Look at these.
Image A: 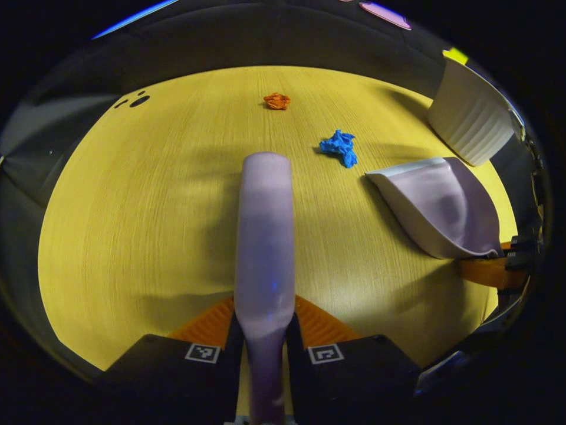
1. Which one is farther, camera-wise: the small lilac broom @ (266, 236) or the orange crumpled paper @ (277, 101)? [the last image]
orange crumpled paper
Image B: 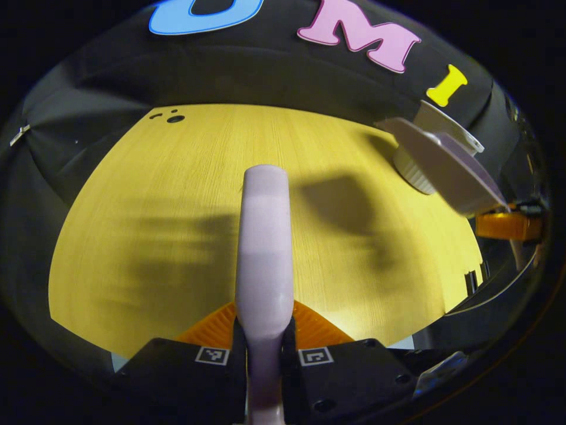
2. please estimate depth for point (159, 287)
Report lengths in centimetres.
16.3
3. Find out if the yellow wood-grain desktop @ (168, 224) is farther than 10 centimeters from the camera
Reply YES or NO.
YES
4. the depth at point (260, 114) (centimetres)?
44.7
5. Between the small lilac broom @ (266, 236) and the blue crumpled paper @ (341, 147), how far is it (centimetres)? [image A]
13.1
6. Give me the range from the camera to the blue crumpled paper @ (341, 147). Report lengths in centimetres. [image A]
17.5
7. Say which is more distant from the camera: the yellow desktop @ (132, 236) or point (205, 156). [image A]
point (205, 156)
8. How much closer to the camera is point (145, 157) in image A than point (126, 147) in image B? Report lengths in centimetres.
11.4
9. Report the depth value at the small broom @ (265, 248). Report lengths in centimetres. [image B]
11.4
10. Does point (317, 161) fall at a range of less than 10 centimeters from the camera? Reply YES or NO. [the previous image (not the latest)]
NO
